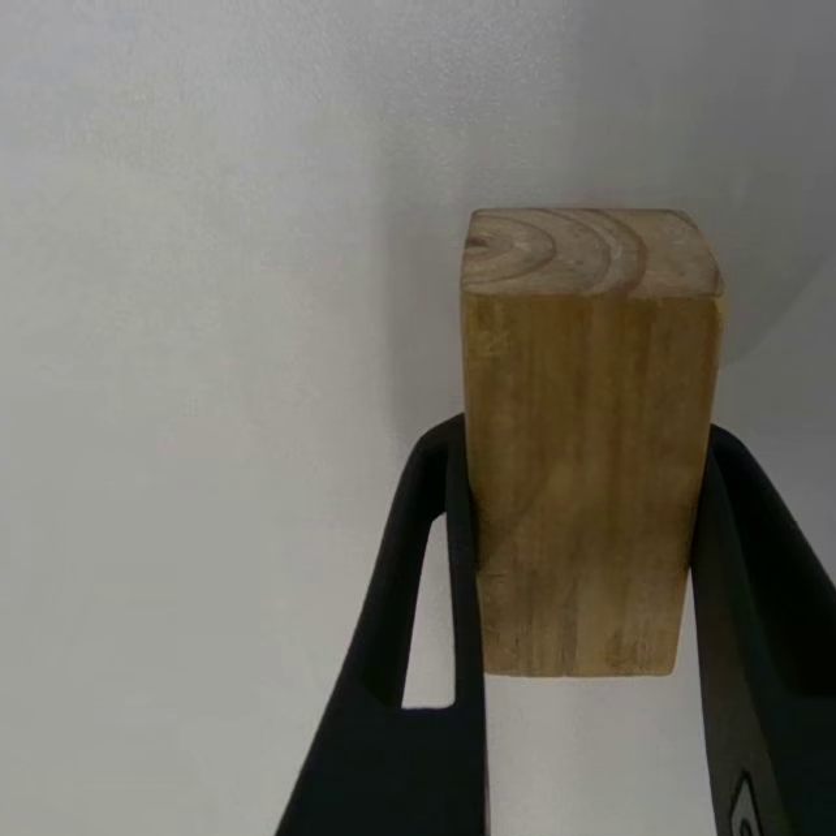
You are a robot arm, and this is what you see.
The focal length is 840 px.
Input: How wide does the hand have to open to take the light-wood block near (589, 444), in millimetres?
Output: About 29 millimetres, judging by the image.
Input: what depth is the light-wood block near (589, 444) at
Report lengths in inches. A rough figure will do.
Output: Approximately 4 inches.
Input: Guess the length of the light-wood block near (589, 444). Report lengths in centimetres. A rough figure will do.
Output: Roughly 7 centimetres.
